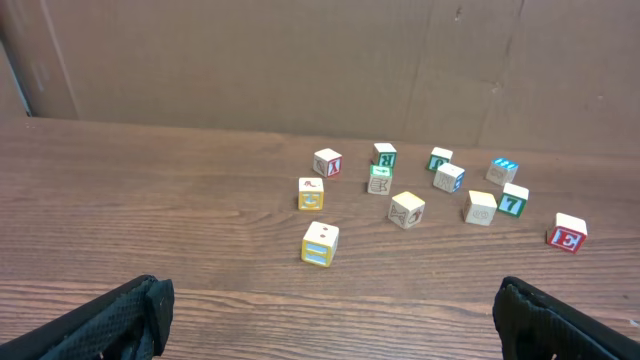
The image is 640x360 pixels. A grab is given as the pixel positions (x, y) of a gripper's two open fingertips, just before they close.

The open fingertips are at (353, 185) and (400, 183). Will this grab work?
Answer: Yes

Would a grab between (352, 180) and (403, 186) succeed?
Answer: Yes

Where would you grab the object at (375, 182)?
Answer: [[365, 176], [395, 193]]

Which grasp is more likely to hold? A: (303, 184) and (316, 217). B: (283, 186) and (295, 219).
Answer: A

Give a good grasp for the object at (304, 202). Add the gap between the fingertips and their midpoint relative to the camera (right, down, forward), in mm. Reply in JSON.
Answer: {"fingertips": [[290, 199], [329, 200]], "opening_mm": 51, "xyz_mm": [-15, 24, 420]}

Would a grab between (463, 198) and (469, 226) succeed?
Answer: Yes

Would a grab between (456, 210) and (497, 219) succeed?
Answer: Yes

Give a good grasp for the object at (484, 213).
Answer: [[455, 209], [497, 217]]

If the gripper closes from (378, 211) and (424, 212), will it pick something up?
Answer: Yes

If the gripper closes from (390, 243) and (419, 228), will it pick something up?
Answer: No

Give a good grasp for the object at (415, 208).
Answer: [[382, 223], [424, 209]]

